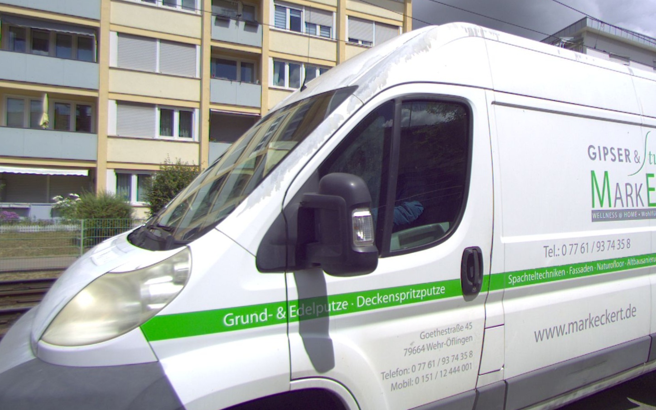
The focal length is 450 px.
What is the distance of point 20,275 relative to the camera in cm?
974

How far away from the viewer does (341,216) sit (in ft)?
7.84

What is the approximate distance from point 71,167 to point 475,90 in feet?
60.7

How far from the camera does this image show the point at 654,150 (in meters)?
2.93

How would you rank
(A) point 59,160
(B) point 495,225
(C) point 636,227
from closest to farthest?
(B) point 495,225 < (C) point 636,227 < (A) point 59,160

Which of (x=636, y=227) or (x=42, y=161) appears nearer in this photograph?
(x=636, y=227)

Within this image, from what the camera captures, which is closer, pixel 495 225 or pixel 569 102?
pixel 495 225

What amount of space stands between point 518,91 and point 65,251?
13.4m

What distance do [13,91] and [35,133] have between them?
2.22 metres

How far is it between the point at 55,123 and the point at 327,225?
20.0 meters

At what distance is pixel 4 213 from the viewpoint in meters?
15.4

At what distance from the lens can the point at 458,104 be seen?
7.70ft

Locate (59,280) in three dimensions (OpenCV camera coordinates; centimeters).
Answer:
(-521, 142, 933)

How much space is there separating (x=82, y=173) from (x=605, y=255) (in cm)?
2001

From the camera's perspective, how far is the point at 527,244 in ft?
7.54

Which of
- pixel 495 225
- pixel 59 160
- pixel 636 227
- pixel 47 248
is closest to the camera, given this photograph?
pixel 495 225

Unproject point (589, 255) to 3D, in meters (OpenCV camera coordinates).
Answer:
(1.55, 0.29, 2.51)

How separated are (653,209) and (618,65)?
97 cm

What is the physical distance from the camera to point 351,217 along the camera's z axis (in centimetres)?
232

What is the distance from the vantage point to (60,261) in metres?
10.9

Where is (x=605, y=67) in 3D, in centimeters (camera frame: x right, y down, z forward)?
(185, -88, 280)

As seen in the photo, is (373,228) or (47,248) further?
(47,248)

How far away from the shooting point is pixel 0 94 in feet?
59.2
